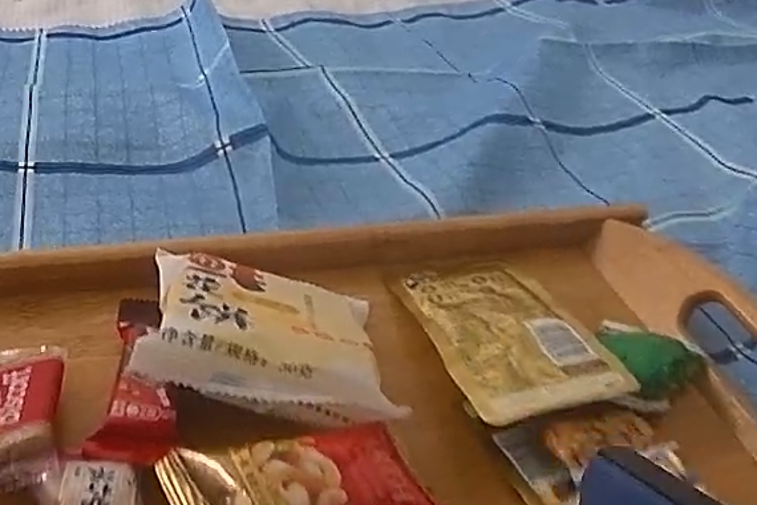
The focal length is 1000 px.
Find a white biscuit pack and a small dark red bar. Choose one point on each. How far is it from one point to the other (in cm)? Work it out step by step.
White biscuit pack: at (262, 340), depth ~ 33.5 cm
Small dark red bar: at (138, 400), depth ~ 34.2 cm
Difference across the image ~ 4.9 cm
Depth difference = 34.2 - 33.5 = 0.7 cm
Distance = sqrt(difference across the image**2 + depth difference**2) = sqrt(4.9**2 + 0.7**2) = 4.9 cm
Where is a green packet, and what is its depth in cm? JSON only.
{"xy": [654, 360], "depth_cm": 37.5}
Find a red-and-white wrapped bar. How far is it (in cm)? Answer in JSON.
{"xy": [9, 427], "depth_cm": 32.1}
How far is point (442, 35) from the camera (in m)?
0.74
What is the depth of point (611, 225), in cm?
48.2
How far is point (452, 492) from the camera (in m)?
0.34
